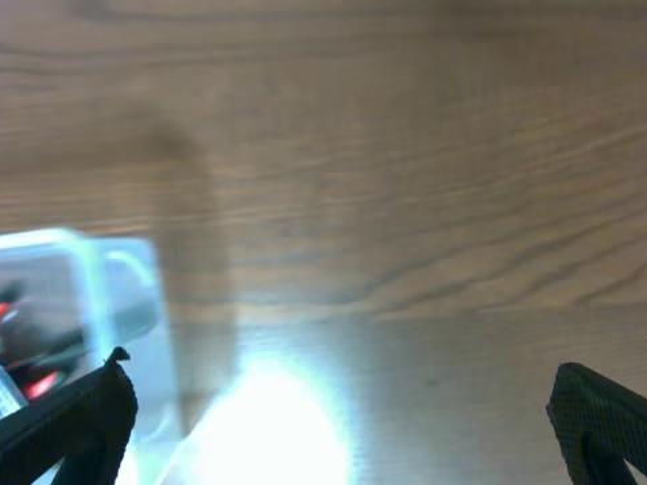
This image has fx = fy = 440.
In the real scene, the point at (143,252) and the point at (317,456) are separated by 200 millimetres, point to point.
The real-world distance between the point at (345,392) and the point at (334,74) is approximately 230 millimetres.
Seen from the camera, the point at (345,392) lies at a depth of 322 millimetres.
